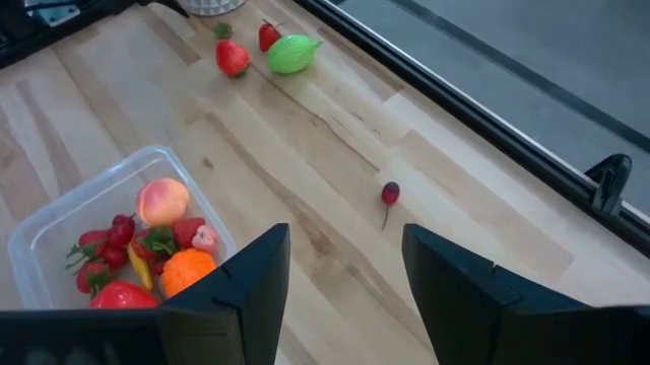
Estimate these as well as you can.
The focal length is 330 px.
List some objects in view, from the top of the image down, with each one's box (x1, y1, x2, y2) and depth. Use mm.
1. red strawberry: [258, 20, 281, 52]; 478 mm
2. green toy fruit: [267, 34, 322, 74]; 439 mm
3. red strawberry: [215, 40, 250, 77]; 446 mm
4. clear plastic container: [8, 146, 236, 309]; 320 mm
5. toy peach: [135, 177, 190, 226]; 341 mm
6. red strawberry: [173, 218, 205, 249]; 339 mm
7. red strawberry: [131, 229, 155, 262]; 332 mm
8. red strawberry: [66, 230, 108, 269]; 335 mm
9. yellow toy banana: [127, 242, 153, 290]; 335 mm
10. orange toy fruit: [160, 248, 217, 298]; 314 mm
11. red strawberry: [76, 262, 113, 295]; 322 mm
12. shiny red toy fruit: [90, 281, 157, 309]; 296 mm

